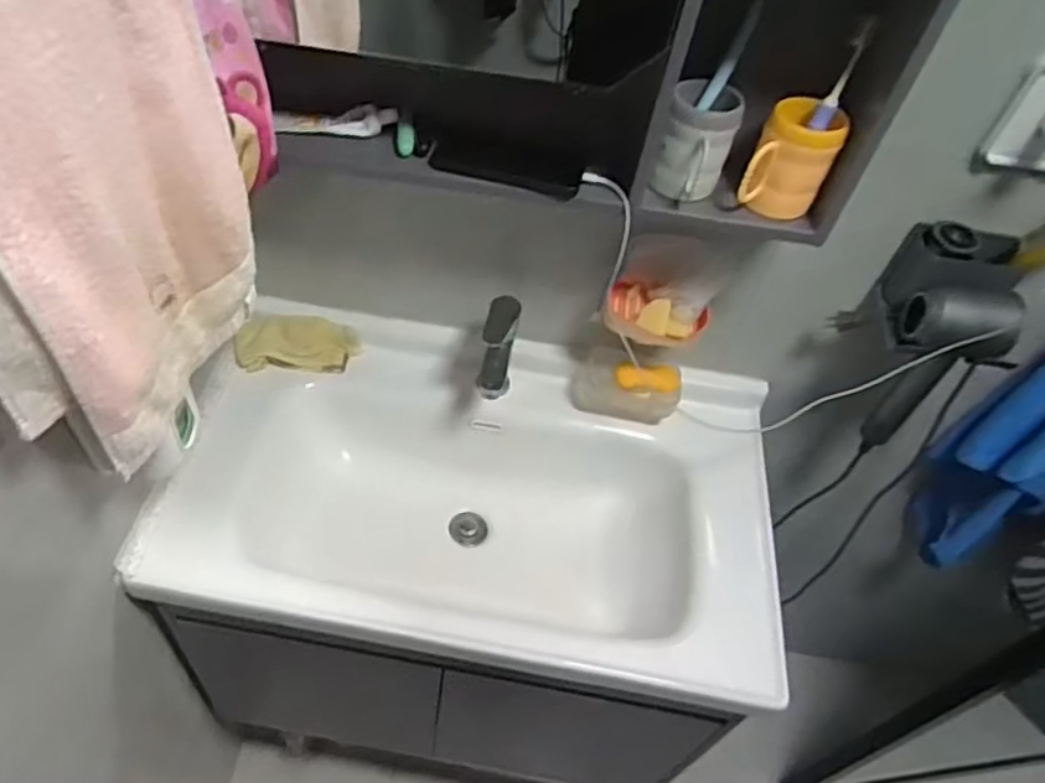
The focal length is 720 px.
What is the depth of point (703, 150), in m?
0.73
